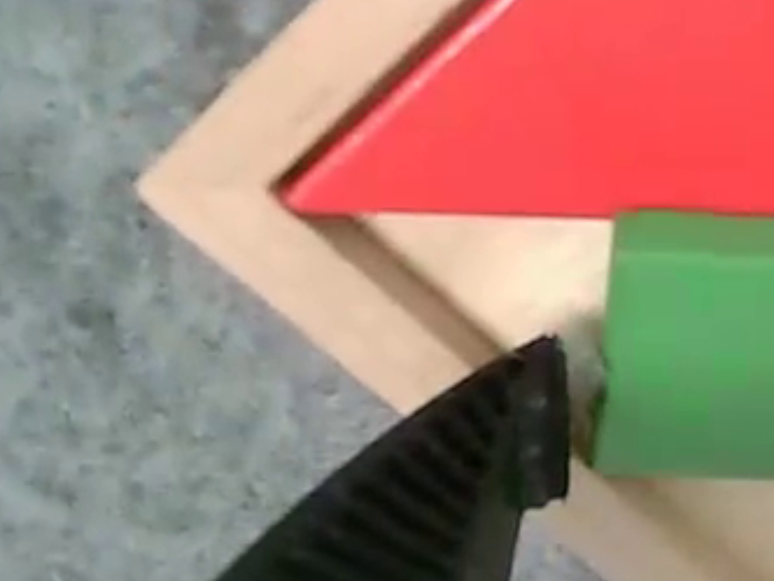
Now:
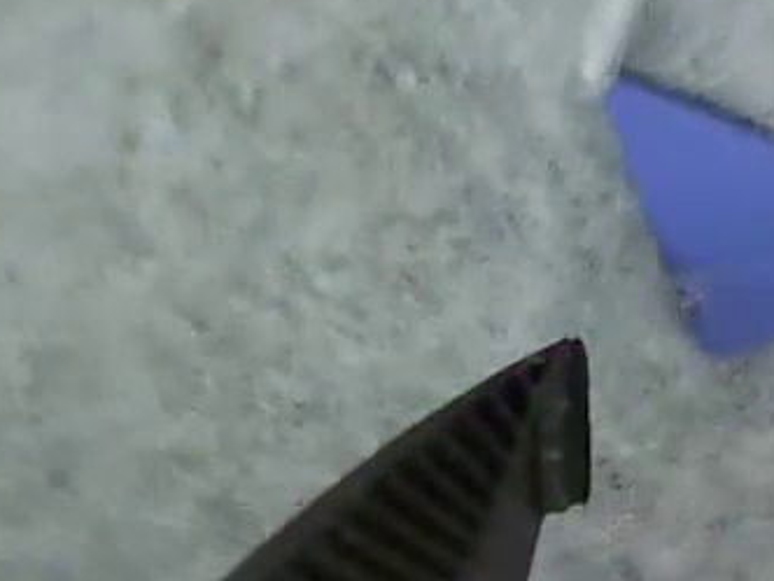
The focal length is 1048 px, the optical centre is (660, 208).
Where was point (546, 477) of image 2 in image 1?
on the gripper
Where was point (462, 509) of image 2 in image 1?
on the gripper
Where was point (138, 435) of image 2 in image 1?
out of view
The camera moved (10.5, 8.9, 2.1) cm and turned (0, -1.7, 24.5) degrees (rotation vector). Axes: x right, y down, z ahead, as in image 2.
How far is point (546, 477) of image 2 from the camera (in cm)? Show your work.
Same point in image 1: it moves with the camera, so can't triangulate
Depth: about 11.9 cm
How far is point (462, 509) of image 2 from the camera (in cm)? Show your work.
Same point in image 1: it moves with the camera, so can't triangulate
Depth: about 10.2 cm
